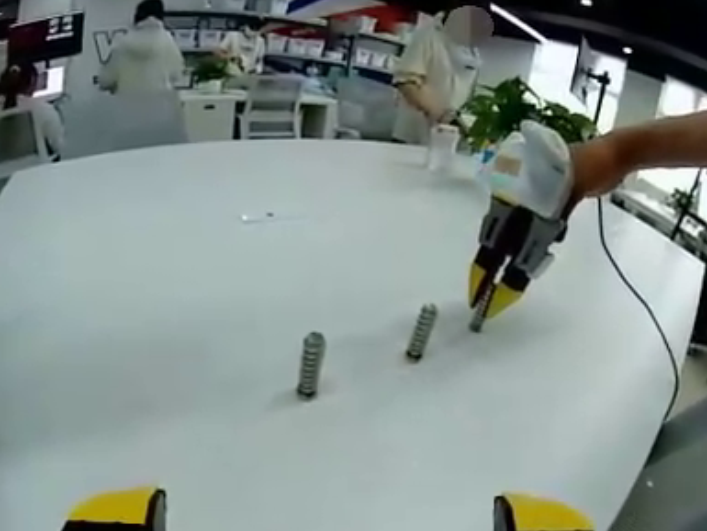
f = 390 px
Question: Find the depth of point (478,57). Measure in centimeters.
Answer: 155.1 centimetres.

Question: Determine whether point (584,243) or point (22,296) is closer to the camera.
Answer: Point (22,296).

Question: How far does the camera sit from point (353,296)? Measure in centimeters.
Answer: 43.4 centimetres.

